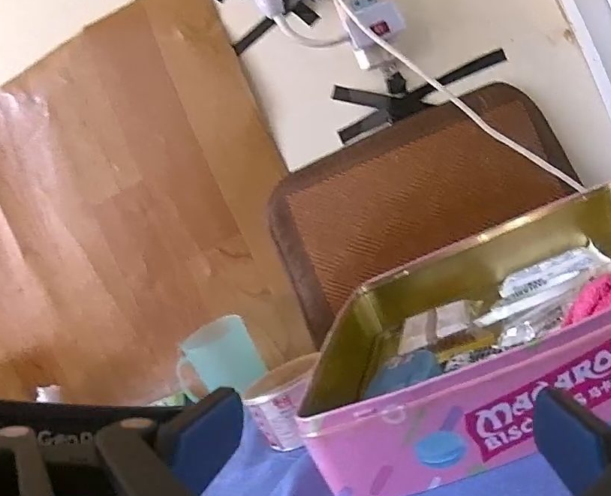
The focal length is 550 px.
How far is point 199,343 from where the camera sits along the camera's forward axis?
2.176ft

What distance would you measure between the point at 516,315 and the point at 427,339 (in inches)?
3.34

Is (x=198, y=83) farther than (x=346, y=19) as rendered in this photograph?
Yes

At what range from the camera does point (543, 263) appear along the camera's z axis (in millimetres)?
550

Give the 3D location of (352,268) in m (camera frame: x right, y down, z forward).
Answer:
(0.058, 0.025, 0.688)

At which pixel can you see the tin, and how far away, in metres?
(426, 426), 0.297 metres

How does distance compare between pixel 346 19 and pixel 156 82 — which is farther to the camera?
pixel 156 82

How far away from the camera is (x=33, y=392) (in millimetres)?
816

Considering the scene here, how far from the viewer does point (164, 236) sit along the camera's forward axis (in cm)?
74.9

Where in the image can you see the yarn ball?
[600,299]

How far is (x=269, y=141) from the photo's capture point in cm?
71.3

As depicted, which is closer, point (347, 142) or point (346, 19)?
point (346, 19)

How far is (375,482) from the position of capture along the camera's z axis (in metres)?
0.315

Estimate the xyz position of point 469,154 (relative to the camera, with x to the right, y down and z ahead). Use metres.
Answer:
(0.199, -0.116, 0.656)

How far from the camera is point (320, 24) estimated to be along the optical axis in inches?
27.20

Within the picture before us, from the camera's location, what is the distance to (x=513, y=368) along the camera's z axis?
0.908ft

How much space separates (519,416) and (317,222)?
0.441 metres

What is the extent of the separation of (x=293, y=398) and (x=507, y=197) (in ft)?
1.240

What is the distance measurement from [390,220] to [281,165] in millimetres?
160
